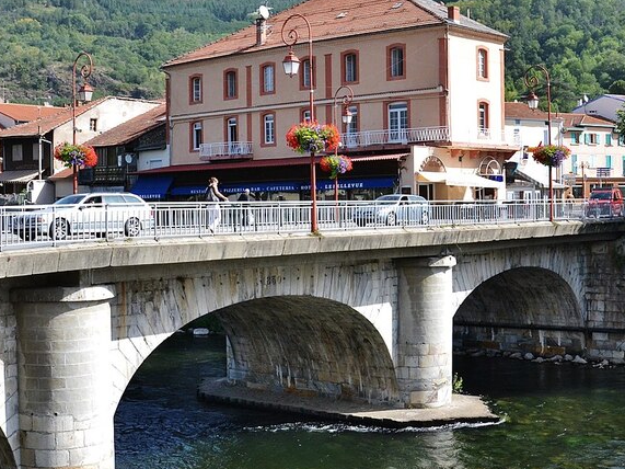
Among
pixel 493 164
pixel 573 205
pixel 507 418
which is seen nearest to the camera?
pixel 507 418

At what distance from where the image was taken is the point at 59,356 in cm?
1893

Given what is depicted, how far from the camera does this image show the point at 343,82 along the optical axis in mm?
47351

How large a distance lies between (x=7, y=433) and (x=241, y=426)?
10.5m

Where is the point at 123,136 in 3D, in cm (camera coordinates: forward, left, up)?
(6153, 1091, 566)

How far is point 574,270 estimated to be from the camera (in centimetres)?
3827

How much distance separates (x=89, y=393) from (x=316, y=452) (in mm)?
7972

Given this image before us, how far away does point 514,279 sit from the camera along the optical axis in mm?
38951

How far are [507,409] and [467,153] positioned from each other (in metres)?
17.6

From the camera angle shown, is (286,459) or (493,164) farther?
(493,164)

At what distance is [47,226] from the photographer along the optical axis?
62.2ft

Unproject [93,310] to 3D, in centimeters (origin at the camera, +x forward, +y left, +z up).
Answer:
(1949, 398, -138)

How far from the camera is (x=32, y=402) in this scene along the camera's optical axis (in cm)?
1891

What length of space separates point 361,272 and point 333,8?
26372 mm

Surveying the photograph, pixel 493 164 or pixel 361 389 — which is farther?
pixel 493 164

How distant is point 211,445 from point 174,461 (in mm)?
1723

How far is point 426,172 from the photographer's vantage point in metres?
44.0

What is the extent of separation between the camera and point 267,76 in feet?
164

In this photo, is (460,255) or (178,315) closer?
(178,315)

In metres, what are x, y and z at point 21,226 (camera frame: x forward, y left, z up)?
(18.56, 5.03, 0.15)

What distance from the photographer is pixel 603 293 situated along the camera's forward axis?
38.7 meters

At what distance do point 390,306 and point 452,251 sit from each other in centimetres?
332

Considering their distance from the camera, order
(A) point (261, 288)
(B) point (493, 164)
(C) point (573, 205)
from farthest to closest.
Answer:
(B) point (493, 164) > (C) point (573, 205) > (A) point (261, 288)
